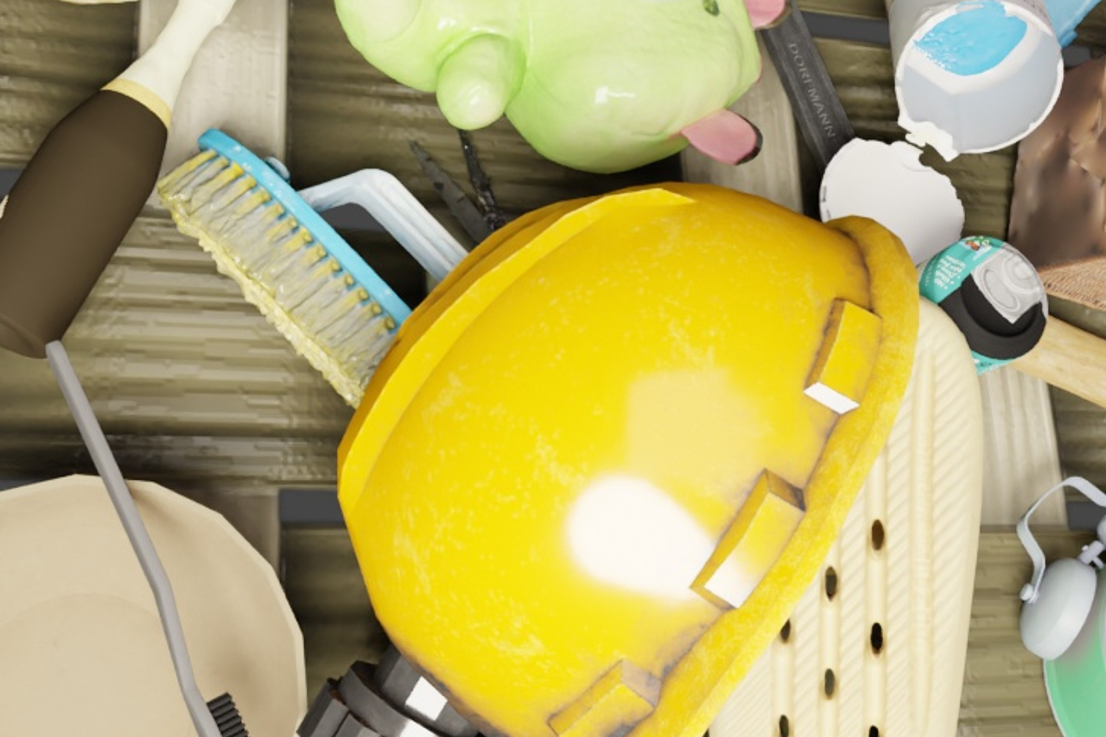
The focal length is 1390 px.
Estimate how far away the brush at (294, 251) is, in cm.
56.8
